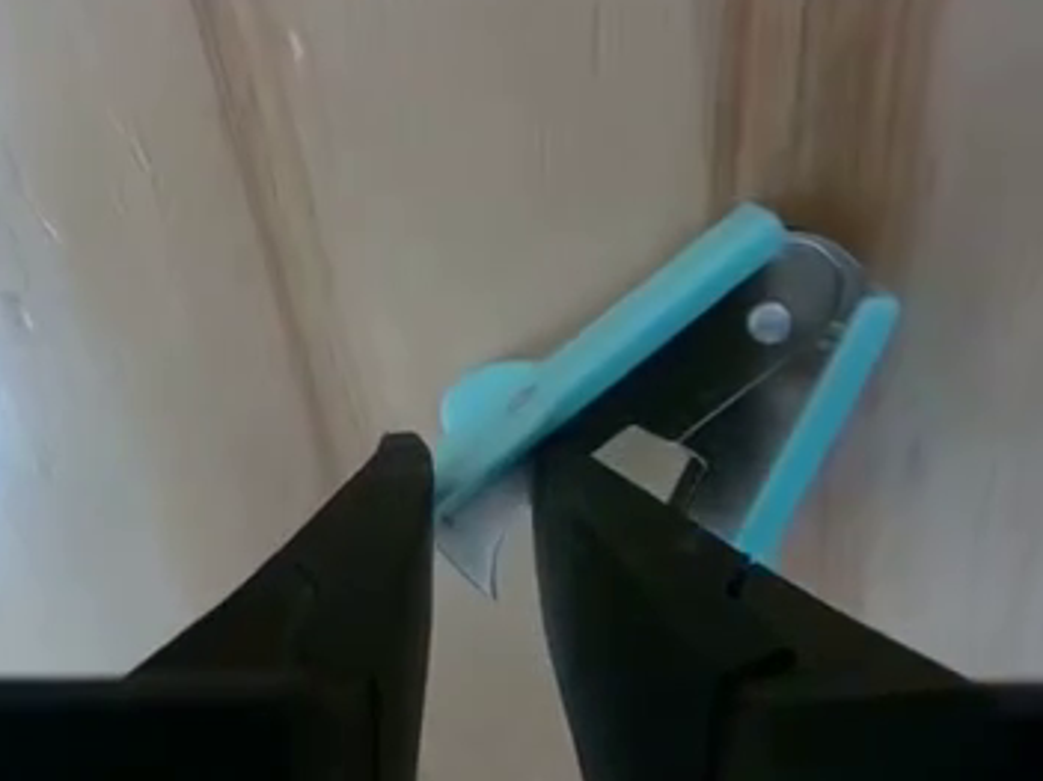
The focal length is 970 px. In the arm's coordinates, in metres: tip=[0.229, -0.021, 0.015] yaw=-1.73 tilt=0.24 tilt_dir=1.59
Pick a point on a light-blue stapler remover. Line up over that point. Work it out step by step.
Light-blue stapler remover: pixel (723, 351)
Where the gripper would land: (523, 353)
Error right in the picture ≈ 0.026 m
Error up in the picture ≈ 0.007 m
Picture right, in the arm's axes = (cos(yaw), sin(yaw)) = (cos(-1.73), sin(-1.73)) = (-0.159, -0.987)
Picture up, in the arm's axes = (-sin(yaw), cos(yaw)) = (0.987, -0.159)
Move = error right × picture right + error up × picture up = 0.026 × (-0.159, -0.987) + 0.007 × (0.987, -0.159) = (0.003, -0.027) m
New position = tip + move = (0.229, -0.021) + (0.003, -0.027) = (0.232, -0.048) m
Length of the move = √(0.003² + (-0.027)²) = 0.027 m
Lined up before moving (within 0.02 m)? 0.027 ≥ 0.02, so no
